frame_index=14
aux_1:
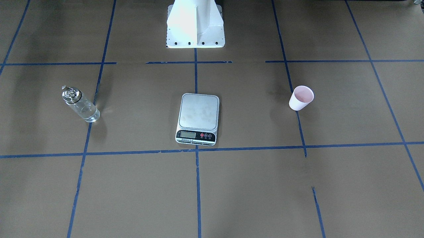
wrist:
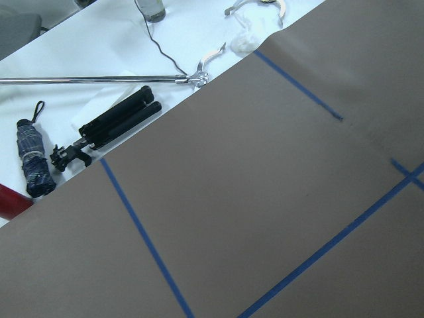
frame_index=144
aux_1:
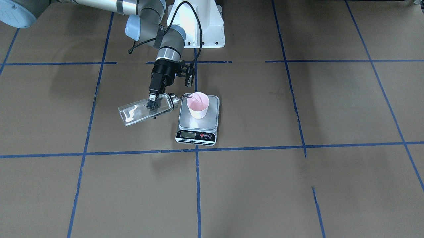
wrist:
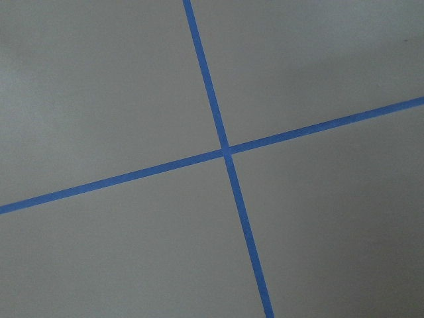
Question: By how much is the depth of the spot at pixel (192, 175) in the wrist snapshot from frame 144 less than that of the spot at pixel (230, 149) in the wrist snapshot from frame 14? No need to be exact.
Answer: 7 inches

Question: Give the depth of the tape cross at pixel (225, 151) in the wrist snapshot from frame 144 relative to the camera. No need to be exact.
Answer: roughly 15 inches

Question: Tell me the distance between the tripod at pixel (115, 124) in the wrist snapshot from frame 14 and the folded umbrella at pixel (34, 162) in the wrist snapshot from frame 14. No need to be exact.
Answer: roughly 8 inches

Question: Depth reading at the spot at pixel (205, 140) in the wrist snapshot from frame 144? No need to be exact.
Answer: roughly 15 inches

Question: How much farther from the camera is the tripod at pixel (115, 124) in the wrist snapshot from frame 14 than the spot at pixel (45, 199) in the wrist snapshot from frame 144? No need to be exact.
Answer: 14 inches

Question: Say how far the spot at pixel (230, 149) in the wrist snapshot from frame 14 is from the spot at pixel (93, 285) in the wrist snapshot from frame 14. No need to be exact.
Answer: roughly 13 inches

